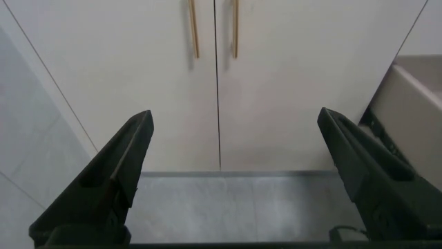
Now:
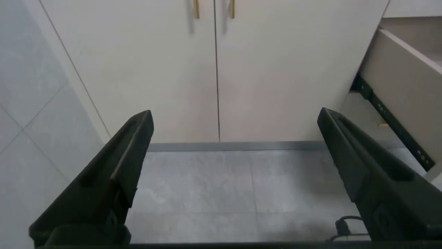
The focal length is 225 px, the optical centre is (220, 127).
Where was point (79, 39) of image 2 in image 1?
[70, 76]
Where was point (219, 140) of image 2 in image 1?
[219, 169]
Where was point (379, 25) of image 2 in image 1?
[392, 61]
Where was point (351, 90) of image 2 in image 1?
[361, 124]
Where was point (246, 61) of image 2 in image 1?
[249, 96]
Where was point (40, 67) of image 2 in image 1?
[27, 108]
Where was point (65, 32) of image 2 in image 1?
[54, 69]
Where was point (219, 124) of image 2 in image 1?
[220, 155]
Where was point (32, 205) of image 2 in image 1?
out of view
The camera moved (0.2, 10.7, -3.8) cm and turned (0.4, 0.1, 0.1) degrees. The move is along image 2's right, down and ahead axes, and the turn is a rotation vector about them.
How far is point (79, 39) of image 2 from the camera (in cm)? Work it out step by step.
Match in image 1: (70, 76)
Lens distortion: small
With the camera's turn undone = (70, 76) rotated by (-0.4, -0.1, -0.1) degrees = (70, 78)
Disparity in y = 78 - 39 = 39 px
Pixels from centre = 78 - 127 = -49 px
Depth = (focal length · move down - pixels from centre · move ahead) / disparity = (225 · 10.7 - (-49) · (-3.8)) / 39 = (2407.5 - 186.2) / 39 = 2221.3 / 39 = 57.0 cm
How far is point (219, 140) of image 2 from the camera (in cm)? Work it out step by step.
Match in image 1: (219, 169)
Lens distortion: small
With the camera's turn undone = (219, 169) rotated by (-0.4, -0.1, -0.1) degrees = (219, 171)
Disparity in y = 171 - 140 = 31 px
Pixels from centre = 171 - 127 = 44 px
Depth = (focal length · move down - pixels from centre · move ahead) / disparity = (225 · 10.7 - 44 · (-3.8)) / 31 = (2407.5 - (-167.2)) / 31 = 2574.7 / 31 = 83.1 cm
